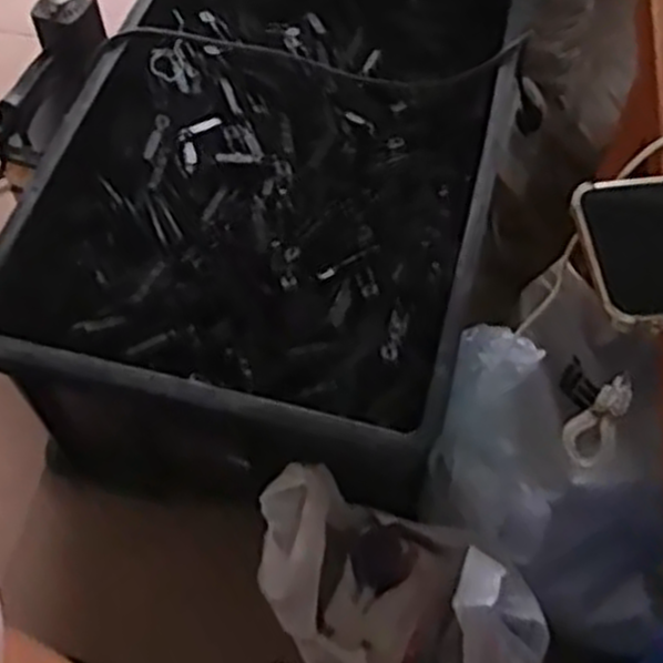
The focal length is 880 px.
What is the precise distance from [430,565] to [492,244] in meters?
0.443

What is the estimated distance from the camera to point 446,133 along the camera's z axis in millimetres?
887

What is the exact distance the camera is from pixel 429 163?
877mm

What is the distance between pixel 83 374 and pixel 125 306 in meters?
0.092

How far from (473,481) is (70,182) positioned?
0.486 metres

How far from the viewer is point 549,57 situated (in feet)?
4.110

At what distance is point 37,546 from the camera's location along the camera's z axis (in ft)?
3.234

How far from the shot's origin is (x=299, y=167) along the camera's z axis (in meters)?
0.896

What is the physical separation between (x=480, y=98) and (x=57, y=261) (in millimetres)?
453

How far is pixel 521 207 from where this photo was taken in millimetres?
1142

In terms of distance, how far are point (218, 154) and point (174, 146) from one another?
0.050m

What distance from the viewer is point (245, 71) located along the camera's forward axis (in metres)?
0.927

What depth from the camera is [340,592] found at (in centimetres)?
87.1

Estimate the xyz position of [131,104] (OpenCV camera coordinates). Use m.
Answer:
(-0.211, -0.240, 0.912)

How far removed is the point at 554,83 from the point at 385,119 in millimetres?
442

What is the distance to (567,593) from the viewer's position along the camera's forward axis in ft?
2.968

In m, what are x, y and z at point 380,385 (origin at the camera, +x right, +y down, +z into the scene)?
(0.044, 0.042, 0.801)

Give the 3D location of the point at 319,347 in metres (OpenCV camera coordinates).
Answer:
(-0.009, 0.010, 0.805)
